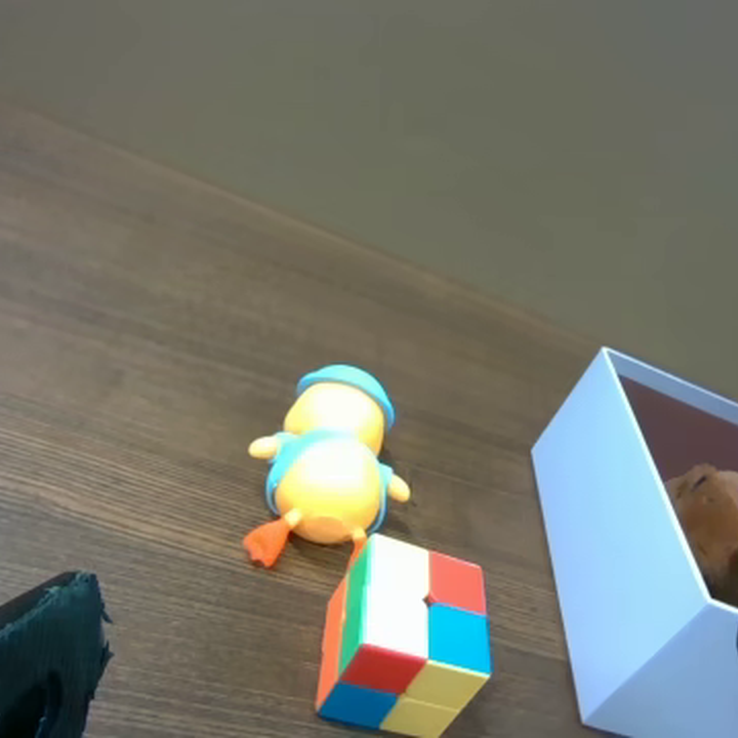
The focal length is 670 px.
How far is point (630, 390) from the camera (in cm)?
41.9
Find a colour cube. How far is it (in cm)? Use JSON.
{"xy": [404, 665], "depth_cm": 22.8}
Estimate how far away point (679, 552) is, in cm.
27.3
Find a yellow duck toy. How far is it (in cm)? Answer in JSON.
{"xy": [331, 484], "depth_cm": 29.2}
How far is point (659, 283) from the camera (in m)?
0.635
